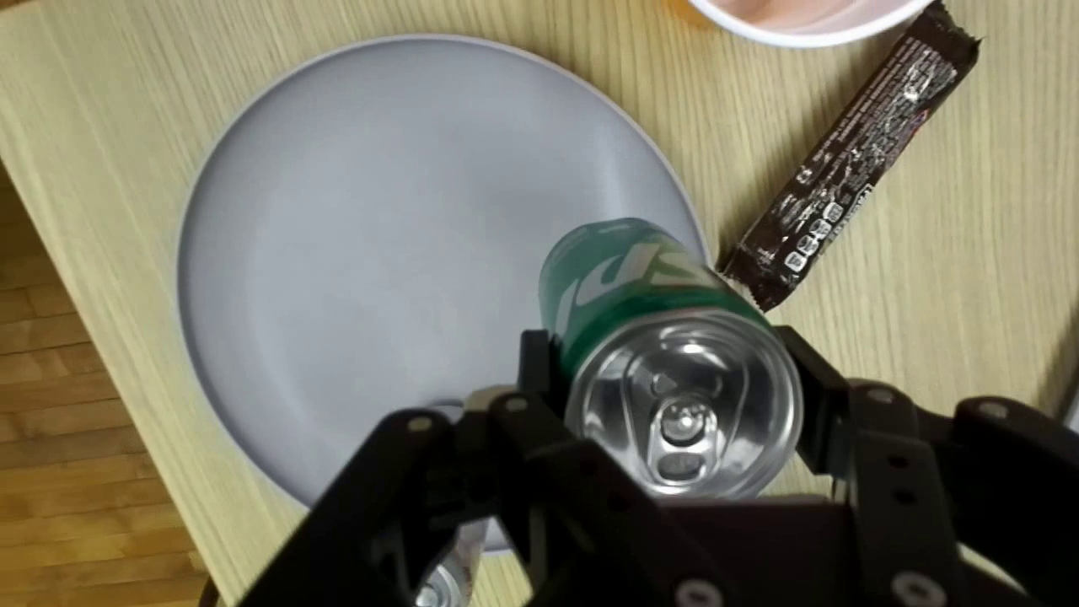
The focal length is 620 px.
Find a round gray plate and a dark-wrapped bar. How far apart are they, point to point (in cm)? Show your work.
Round gray plate: at (405, 212), depth ≈ 29.8 cm
Dark-wrapped bar: at (852, 159), depth ≈ 25.5 cm
Offset in the image plane ≈ 19.6 cm
Depth offset = 29.8 - 25.5 = 4.3 cm
Distance = sqrt(offset in the image plane^2 + depth offset^2) = sqrt(19.6^2 + 4.3^2) = 20.1 cm
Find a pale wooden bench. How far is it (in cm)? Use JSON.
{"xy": [995, 252], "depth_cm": 29.0}
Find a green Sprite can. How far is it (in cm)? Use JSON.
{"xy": [670, 362], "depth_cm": 14.0}
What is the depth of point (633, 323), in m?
0.137
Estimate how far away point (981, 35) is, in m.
0.264
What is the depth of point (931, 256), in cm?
29.2
